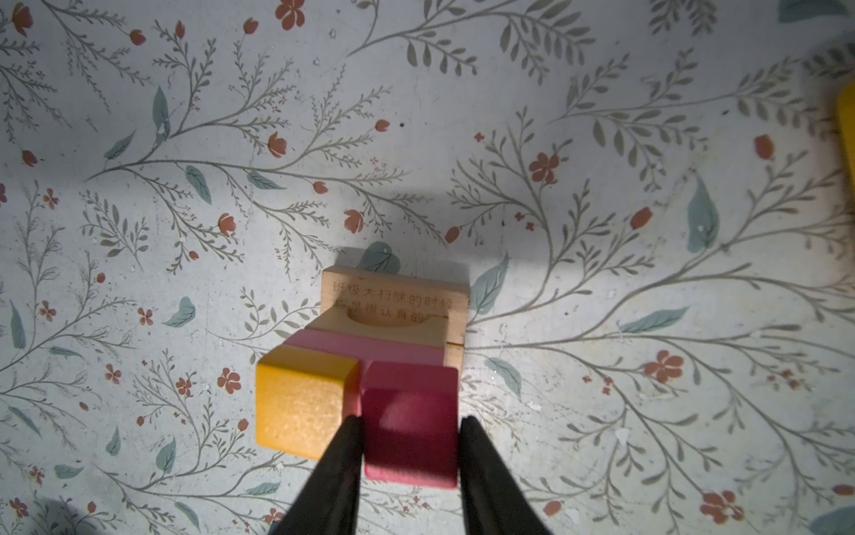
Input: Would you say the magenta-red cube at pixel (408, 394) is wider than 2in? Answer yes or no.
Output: no
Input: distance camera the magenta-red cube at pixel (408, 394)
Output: 3.4in
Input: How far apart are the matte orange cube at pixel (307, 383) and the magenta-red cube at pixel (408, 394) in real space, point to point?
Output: 1.3in
